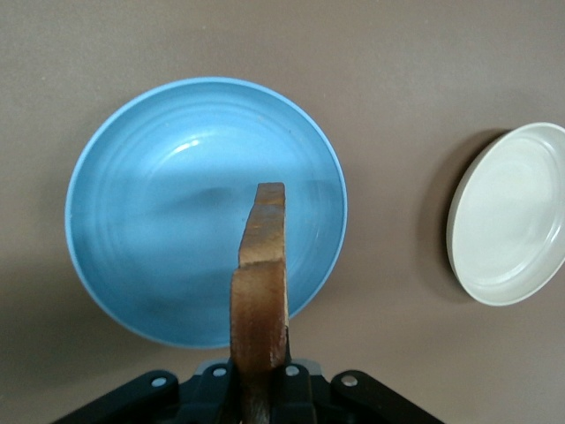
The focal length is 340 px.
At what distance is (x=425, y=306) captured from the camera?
0.378 metres

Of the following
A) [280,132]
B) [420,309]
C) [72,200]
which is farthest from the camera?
[420,309]

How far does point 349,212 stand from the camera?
0.314m

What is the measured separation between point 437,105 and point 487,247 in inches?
6.71

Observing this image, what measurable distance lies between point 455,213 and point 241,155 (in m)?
0.217

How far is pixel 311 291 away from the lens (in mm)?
288

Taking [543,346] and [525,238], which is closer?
[525,238]

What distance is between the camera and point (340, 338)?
347mm

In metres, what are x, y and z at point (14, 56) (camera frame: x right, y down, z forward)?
(-0.165, -0.097, 0.207)

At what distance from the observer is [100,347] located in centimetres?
26.5

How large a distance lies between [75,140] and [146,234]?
7.8 centimetres

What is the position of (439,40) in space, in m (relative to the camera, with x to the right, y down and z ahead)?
(0.137, -0.157, 0.303)

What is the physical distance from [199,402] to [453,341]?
40.0cm

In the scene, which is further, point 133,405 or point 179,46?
point 179,46

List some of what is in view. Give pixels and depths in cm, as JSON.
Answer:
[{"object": "blue plate", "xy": [132, 212], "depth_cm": 24.0}, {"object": "bread slice", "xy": [262, 283], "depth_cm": 11.5}]

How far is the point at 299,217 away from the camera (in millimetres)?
290

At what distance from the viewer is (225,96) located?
0.789ft

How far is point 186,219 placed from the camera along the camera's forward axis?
0.254 meters
